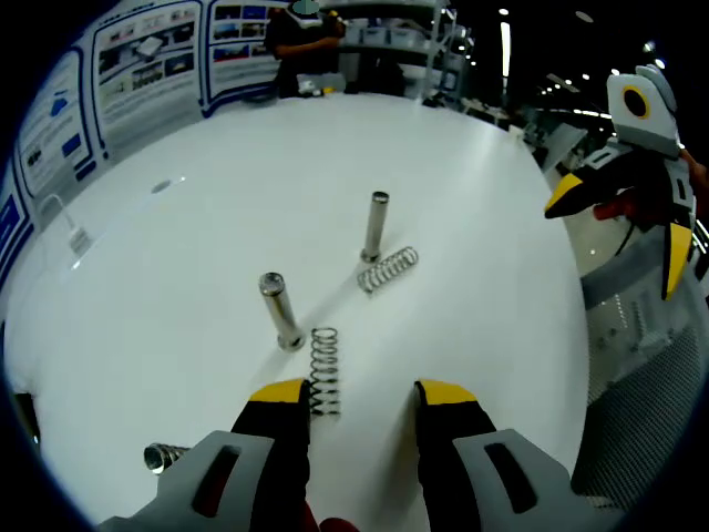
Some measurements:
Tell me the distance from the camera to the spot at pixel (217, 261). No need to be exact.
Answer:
It's roughly 17 cm from the lens.
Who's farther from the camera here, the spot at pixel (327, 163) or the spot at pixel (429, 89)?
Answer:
The spot at pixel (429, 89), I'd say.
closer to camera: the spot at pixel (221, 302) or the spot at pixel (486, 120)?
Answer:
The spot at pixel (221, 302) is nearer the lens.
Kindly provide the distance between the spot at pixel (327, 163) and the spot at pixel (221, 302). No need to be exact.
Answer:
25 cm
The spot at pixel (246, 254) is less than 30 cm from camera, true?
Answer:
Yes
